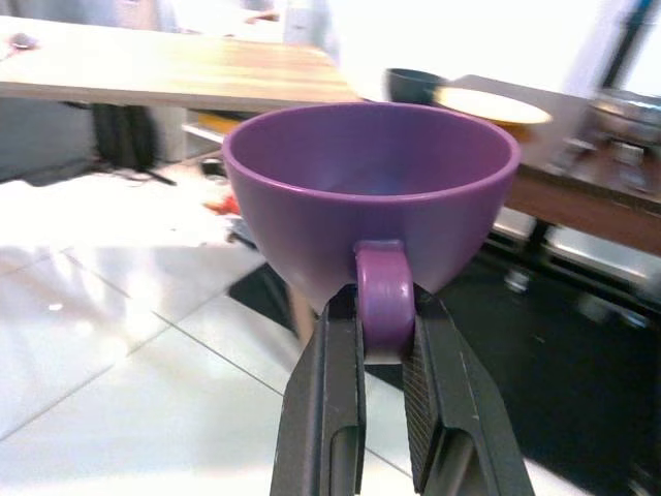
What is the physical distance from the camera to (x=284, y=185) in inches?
4.04

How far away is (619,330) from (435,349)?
130.3 centimetres

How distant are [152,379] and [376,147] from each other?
895mm

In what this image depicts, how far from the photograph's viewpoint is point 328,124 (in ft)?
0.58

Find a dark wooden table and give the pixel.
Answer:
(579,186)

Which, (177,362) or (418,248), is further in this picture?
(177,362)

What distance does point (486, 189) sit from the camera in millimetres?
106

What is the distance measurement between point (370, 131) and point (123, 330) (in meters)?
1.02

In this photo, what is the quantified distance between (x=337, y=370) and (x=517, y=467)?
0.03 m

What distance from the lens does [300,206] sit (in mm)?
103

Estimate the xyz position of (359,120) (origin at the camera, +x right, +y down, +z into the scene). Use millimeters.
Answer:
(13, -53, 181)

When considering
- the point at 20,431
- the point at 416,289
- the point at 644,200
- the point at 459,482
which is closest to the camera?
the point at 459,482

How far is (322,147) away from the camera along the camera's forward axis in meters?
0.18

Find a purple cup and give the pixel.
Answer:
(370, 196)

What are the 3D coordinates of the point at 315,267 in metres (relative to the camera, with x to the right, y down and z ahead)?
(-0.004, 0.007, 0.118)

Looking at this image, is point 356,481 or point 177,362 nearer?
point 356,481

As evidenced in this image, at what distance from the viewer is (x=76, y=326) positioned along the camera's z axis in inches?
39.87

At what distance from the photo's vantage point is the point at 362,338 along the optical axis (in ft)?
0.27

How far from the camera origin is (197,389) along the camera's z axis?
0.90 meters
